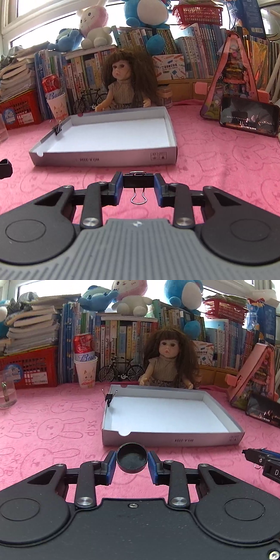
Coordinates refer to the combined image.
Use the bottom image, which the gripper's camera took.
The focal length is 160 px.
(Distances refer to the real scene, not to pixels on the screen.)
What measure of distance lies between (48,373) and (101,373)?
0.658 ft

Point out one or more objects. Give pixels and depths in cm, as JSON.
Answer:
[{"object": "black cap", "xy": [132, 457], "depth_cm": 16.1}, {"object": "box", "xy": [172, 438], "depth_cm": 28.4}, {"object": "pink rabbit-print cloth", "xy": [37, 426], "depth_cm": 30.4}]

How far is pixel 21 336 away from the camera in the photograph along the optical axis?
38.4 centimetres

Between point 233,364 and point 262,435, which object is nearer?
point 262,435

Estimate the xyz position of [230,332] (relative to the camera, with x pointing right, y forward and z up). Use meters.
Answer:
(0.414, 0.561, 0.388)

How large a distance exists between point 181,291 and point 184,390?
413 mm

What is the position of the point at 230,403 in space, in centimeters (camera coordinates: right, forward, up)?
(31.5, 49.5, 5.6)

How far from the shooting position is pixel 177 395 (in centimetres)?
48.7

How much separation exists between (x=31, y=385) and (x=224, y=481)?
2.082 ft

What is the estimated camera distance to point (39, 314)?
0.367 m

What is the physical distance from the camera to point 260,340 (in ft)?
1.818

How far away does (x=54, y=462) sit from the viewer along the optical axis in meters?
0.230

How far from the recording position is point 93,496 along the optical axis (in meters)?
0.064

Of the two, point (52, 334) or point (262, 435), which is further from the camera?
point (52, 334)

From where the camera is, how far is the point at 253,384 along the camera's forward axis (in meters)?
0.444

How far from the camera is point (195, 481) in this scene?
0.095 meters

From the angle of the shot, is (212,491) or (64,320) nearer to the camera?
(212,491)

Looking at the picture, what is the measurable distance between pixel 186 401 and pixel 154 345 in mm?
205
